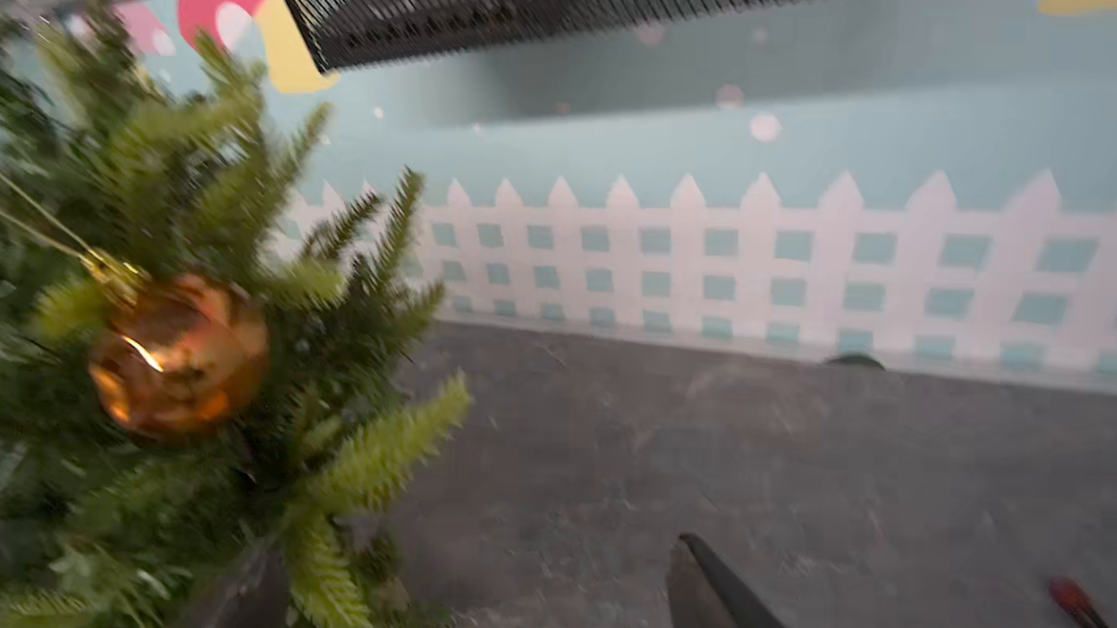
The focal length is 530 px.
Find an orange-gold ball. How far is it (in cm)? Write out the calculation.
Position in the image: (184, 347)
Endpoints: (154, 285), (208, 425)
Span in the image = sqrt((208 - 154)^2 + (425 - 285)^2) = 150 px
True span ≈ 4.2 cm
Depth = focal length * true span / span in the image = 530 * 4.2 / 150 = 14.8 cm
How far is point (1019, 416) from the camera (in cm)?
41.3
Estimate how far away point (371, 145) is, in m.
0.61
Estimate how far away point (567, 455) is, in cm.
47.3
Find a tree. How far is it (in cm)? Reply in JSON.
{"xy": [152, 176], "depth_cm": 17.2}
